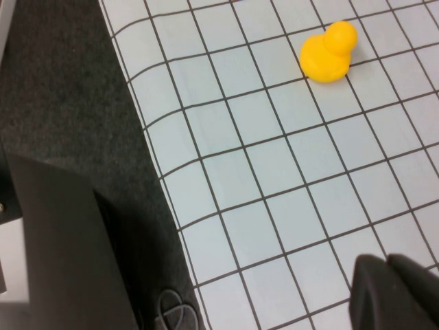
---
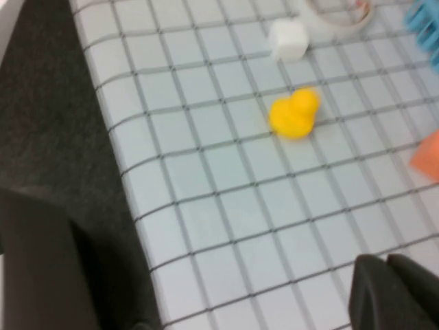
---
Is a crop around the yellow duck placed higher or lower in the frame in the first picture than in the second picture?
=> higher
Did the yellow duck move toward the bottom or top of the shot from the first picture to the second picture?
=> bottom
